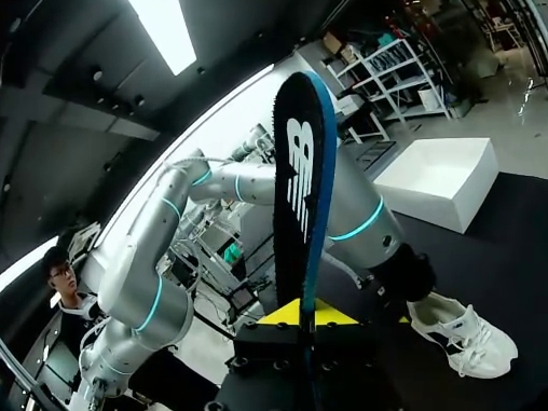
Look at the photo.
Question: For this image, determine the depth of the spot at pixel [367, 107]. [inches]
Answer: About 128.5 in.

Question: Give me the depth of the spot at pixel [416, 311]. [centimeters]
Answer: About 37.8 cm.

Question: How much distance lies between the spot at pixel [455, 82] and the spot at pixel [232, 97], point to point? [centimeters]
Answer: About 419.1 cm.

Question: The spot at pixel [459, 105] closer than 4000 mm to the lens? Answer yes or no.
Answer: Yes.

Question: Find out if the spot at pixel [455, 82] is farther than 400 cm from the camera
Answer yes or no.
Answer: No.

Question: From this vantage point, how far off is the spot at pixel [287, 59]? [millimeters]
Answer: About 4400 mm.

